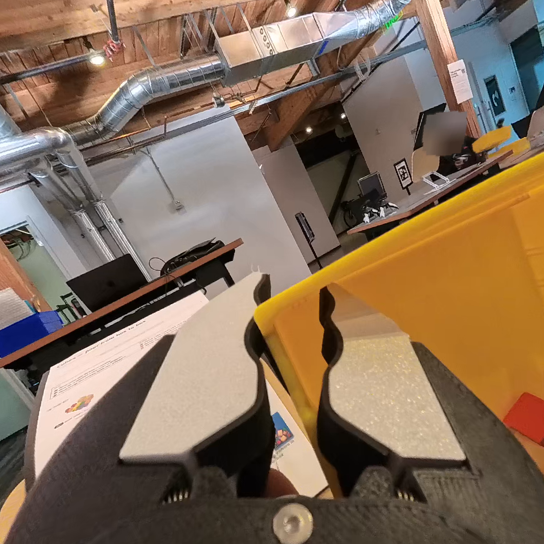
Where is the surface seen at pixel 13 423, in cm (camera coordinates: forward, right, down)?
(501.0, -399.7, 242.3)

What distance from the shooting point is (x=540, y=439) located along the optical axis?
0.548ft

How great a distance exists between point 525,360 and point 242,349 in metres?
0.233

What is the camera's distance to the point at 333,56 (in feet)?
17.050

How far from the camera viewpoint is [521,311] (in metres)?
0.213

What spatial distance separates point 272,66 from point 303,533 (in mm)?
4089

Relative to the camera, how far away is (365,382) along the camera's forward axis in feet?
0.242

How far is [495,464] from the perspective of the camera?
54mm

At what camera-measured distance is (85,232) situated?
160.42 inches

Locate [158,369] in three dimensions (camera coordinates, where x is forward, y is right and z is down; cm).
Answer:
(8.2, -2.9, 2.6)

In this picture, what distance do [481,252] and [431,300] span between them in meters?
0.051

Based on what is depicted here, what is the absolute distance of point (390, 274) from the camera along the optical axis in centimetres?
19.4

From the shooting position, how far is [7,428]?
505.6 centimetres

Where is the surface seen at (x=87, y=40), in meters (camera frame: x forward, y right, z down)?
(3.194, -1.601, -1.998)

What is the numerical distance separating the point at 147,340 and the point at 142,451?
502 mm

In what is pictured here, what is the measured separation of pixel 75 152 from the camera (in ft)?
9.611
